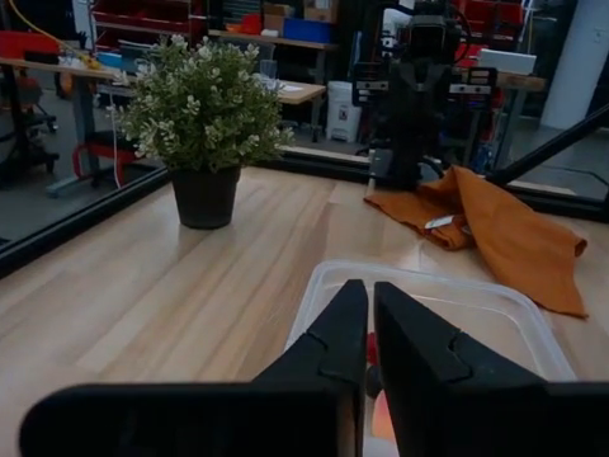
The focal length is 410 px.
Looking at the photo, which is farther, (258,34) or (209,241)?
(258,34)

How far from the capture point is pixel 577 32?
15.567 feet

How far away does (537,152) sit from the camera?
0.657 m

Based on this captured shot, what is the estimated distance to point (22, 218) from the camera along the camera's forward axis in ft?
7.991

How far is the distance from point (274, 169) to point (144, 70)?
36.2 cm

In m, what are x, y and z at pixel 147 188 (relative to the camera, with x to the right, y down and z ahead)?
(-0.228, -0.058, 0.619)

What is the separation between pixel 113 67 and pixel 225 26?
2998 millimetres

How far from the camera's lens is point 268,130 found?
0.464m

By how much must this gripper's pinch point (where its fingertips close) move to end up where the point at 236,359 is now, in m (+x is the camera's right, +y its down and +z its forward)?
(-0.071, 0.083, 0.217)

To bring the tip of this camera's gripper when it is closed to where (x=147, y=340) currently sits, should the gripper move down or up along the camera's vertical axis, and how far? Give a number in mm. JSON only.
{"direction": "down", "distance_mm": 71}

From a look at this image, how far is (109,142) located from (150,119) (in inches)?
108.59

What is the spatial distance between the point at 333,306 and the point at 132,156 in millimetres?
3086

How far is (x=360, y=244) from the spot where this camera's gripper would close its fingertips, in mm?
416

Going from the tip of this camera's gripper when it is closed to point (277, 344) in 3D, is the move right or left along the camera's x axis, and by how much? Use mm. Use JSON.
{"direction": "left", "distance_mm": 40}

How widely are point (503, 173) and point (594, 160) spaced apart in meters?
4.768

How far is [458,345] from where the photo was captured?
68 mm

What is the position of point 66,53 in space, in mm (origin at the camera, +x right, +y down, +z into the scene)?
(-1396, -1028, 2511)

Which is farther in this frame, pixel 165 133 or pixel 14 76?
pixel 14 76

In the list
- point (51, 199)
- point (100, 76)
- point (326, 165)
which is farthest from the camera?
point (51, 199)

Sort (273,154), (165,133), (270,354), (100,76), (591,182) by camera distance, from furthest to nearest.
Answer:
(591,182), (100,76), (273,154), (165,133), (270,354)

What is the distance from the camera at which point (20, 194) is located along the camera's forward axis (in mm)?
2724

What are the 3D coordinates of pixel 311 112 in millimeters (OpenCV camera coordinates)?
(95, -1425, 5069)

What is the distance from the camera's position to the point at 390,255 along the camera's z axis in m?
0.501

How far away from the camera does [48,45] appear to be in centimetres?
249.2

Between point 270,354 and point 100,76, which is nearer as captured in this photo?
point 270,354

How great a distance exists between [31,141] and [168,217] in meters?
3.089

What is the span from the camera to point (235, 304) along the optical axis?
0.392m
